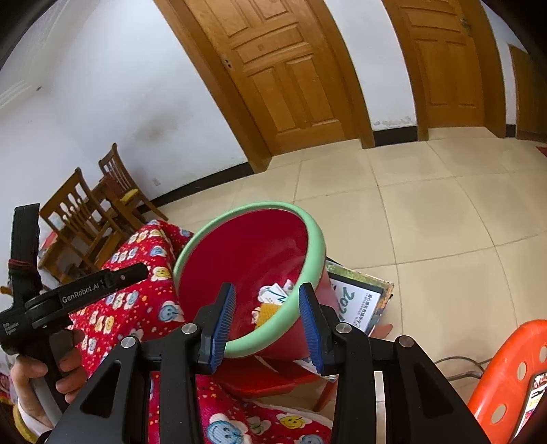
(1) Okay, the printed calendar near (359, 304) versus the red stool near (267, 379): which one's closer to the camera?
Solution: The red stool
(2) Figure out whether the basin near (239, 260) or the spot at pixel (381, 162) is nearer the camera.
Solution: The basin near (239, 260)
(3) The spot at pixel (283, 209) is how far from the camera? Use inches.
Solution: Roughly 12.5 inches
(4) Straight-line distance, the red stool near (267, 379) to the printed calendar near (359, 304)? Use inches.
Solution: Roughly 9.5 inches
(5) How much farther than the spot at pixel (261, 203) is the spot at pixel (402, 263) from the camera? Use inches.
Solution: Roughly 13.1 inches
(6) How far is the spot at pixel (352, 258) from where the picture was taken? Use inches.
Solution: Roughly 31.4 inches
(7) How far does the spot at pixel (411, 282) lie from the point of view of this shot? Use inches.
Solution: Roughly 24.0 inches
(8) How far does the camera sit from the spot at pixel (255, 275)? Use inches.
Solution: Roughly 17.9 inches
